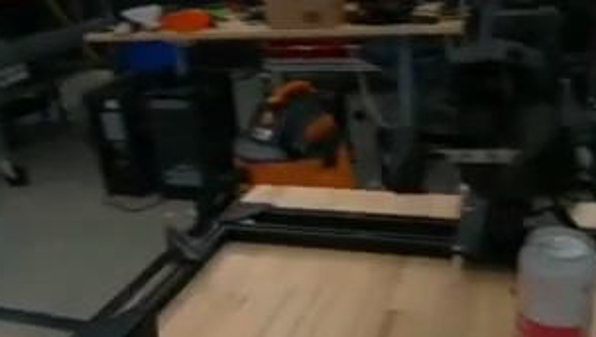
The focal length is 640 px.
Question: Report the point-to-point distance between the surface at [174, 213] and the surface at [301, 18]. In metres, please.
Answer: ~1.09 metres

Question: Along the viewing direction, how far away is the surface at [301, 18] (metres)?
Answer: ~2.99 metres

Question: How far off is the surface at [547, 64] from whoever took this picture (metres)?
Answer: ~0.52 metres

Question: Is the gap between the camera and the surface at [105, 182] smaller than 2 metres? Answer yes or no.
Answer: no

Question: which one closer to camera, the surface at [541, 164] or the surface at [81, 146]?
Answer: the surface at [541, 164]

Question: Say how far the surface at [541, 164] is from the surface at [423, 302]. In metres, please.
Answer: ~0.26 metres

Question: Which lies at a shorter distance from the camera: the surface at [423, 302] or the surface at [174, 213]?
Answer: the surface at [423, 302]

